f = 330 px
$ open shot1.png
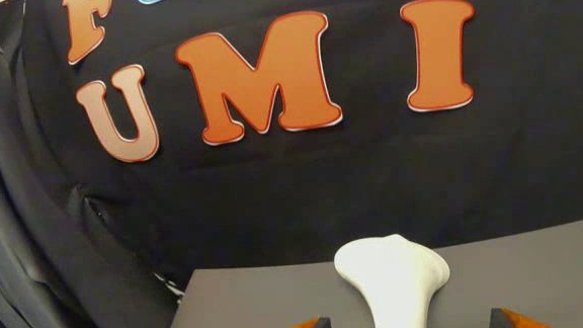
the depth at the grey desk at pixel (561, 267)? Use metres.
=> Close to 0.278 m.
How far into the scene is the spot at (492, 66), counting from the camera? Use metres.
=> About 0.734 m.
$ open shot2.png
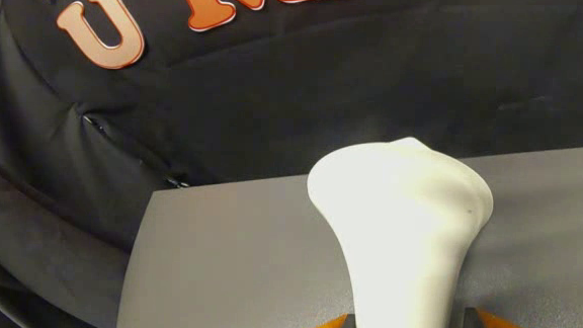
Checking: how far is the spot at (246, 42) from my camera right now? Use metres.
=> I'd estimate 0.763 m.
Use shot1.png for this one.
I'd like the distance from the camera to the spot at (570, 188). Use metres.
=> I'd say 0.820 m.
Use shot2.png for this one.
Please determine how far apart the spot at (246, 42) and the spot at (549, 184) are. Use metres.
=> approx 0.739 m
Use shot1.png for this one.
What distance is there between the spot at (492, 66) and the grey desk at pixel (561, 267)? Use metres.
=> Best guess: 0.679 m.
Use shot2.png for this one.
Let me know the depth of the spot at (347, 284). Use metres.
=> Its depth is about 0.217 m.
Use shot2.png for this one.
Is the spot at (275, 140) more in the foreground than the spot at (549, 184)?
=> nope
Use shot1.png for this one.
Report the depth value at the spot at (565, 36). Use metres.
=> It's roughly 0.636 m from the lens.
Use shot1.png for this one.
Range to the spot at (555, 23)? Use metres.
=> I'd estimate 0.629 m.
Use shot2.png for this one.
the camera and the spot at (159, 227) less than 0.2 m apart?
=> nope
